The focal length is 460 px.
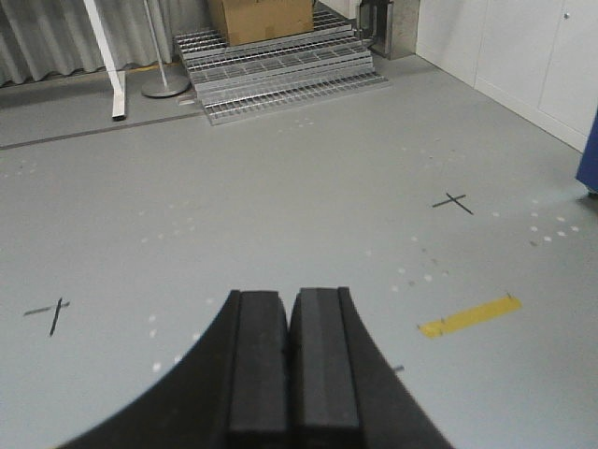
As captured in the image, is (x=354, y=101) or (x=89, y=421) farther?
(x=354, y=101)

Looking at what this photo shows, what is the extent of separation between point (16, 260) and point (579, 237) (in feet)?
5.759

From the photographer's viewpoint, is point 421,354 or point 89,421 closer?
point 89,421

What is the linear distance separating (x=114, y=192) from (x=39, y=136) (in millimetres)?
735

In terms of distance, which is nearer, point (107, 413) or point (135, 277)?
point (107, 413)

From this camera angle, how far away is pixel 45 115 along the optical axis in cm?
241.0

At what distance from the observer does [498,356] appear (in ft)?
3.561

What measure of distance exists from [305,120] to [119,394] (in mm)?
1442

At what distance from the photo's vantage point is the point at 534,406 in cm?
98.3

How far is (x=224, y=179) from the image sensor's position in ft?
5.887

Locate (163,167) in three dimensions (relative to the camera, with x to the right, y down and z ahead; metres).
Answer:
(-0.513, -0.145, 1.903)

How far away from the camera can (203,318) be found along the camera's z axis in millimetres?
1220

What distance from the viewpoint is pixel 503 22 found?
1999mm

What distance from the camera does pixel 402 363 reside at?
3.572 ft

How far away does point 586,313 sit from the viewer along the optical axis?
3.823ft

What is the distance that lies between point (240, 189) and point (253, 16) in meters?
1.120

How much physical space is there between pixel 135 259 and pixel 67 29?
185.9 cm

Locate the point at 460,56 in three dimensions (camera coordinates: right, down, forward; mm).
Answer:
(875, -747, 2361)

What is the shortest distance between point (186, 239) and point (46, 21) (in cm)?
186.4

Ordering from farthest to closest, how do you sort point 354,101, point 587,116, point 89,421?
point 354,101, point 587,116, point 89,421

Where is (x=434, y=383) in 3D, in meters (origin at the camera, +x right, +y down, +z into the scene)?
(0.330, 0.405, 1.043)

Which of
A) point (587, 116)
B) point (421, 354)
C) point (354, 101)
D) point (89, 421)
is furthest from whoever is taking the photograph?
point (354, 101)

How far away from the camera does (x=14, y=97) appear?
264.3 centimetres
